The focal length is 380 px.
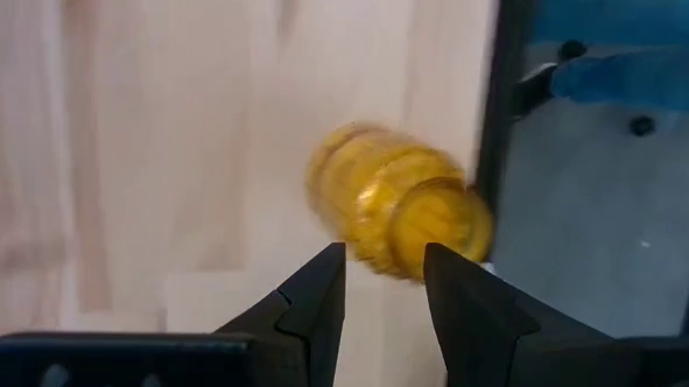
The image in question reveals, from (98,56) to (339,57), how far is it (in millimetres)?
122

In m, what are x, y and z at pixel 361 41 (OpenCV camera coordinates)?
(0.010, -0.086, 0.212)

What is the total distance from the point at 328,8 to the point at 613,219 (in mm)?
1484

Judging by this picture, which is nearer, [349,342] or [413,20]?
[413,20]

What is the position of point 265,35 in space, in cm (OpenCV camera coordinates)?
(-4.2, -8.4, 20.2)

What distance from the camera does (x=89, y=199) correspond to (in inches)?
7.96

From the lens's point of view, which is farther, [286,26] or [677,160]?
[677,160]

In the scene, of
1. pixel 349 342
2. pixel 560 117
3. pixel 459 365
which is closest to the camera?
pixel 459 365

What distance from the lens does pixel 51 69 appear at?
18.7 cm

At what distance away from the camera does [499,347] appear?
63mm

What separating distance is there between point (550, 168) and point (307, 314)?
1.352 metres

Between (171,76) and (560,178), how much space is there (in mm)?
1319

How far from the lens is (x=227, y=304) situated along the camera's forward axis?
22.8 centimetres

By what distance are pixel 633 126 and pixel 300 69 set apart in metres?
1.442

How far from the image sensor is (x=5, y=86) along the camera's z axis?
18.5 cm

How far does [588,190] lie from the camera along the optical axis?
1266mm

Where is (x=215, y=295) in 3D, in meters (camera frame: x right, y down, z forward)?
(-0.077, 0.060, 0.225)

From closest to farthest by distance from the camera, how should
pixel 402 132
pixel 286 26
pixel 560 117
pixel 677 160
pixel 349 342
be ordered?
pixel 286 26 → pixel 402 132 → pixel 349 342 → pixel 560 117 → pixel 677 160

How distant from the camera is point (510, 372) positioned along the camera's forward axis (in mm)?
60

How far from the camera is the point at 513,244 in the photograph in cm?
125.0

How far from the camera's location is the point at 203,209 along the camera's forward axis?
0.703 feet

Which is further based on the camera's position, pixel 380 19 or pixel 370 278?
pixel 370 278

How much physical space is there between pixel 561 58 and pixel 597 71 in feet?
0.629
